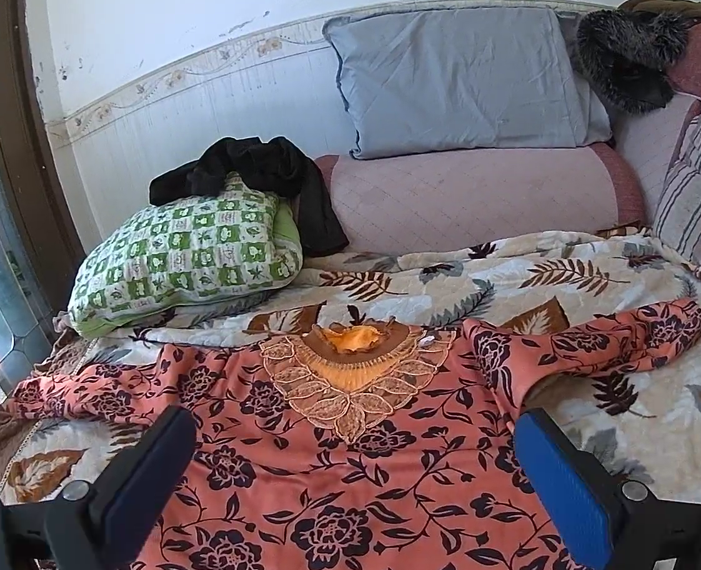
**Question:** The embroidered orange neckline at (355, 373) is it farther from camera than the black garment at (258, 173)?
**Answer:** No

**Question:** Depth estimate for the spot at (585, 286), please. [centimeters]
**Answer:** 57.0 cm or so.

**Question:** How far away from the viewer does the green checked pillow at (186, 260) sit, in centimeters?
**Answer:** I'd estimate 65.6 cm.

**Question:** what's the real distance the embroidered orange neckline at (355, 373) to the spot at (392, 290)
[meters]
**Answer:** They're about 0.222 m apart.

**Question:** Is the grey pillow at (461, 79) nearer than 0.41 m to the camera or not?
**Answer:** No

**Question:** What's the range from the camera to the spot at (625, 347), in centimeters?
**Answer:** It's roughly 39.2 cm from the lens.

